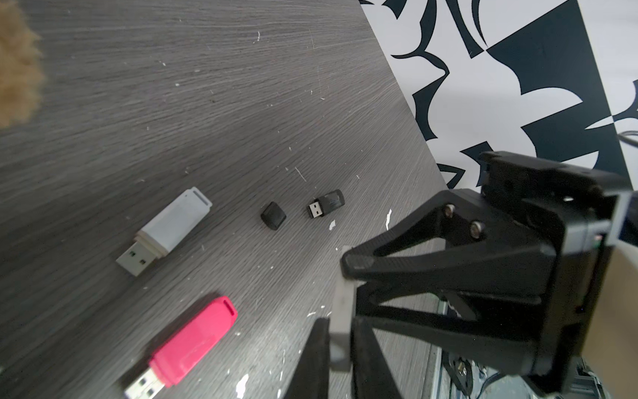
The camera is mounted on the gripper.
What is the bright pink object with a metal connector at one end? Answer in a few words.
A USB flash drive
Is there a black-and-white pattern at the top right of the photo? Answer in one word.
Yes
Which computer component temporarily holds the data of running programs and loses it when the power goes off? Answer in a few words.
RAM (random-access memory)
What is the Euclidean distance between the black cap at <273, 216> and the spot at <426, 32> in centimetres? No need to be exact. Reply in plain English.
It's about 53 cm.
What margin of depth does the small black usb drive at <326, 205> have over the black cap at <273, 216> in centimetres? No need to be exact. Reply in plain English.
5 cm farther.
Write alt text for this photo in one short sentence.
A black gripper hovers over a grey wood-grain surface with three USB drives and a small black cap.
